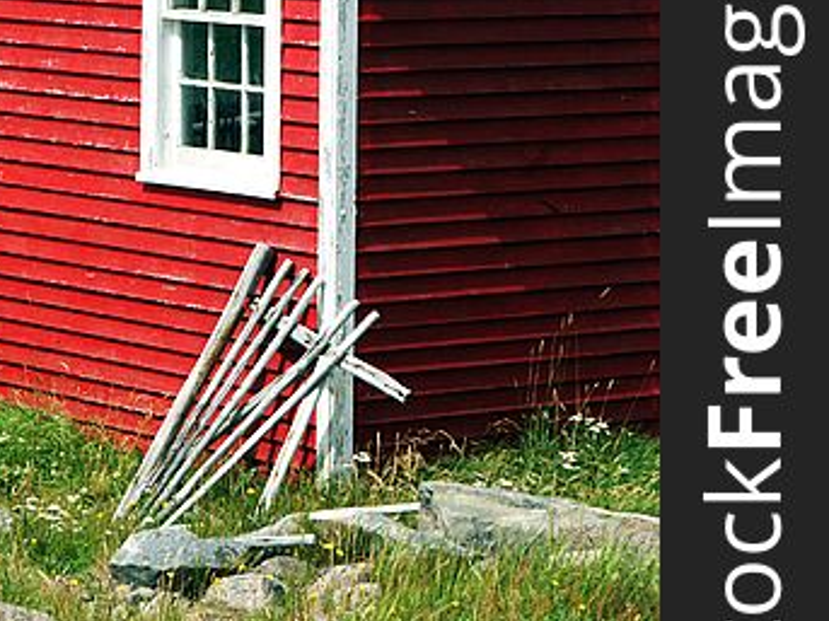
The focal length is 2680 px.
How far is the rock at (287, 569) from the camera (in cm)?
1106.2
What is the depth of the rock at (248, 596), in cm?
1048.4
